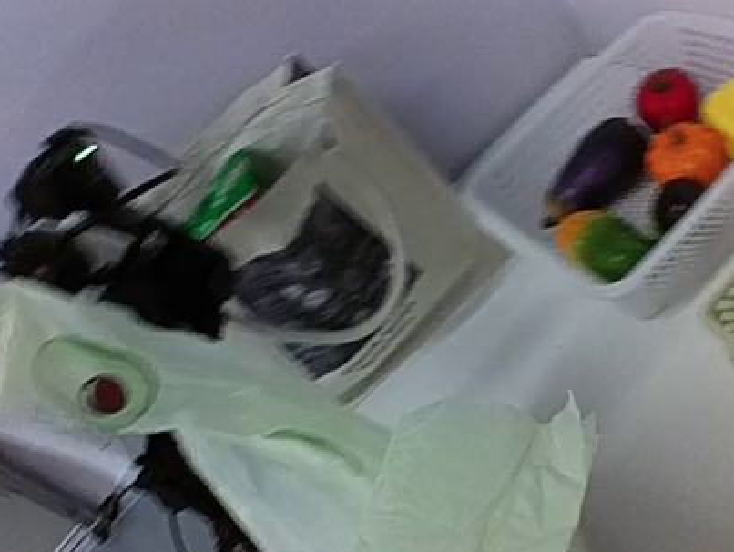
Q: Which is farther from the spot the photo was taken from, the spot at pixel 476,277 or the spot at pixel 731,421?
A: The spot at pixel 476,277
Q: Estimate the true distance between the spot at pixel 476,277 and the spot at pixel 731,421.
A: 34.1 cm
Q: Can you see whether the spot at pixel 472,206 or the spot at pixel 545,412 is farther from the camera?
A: The spot at pixel 472,206
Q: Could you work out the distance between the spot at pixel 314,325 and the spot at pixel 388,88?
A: 35.6 cm
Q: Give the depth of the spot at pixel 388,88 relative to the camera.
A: 79.5 cm
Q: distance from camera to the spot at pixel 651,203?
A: 61.0 cm
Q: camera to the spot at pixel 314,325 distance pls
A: 60.9 cm
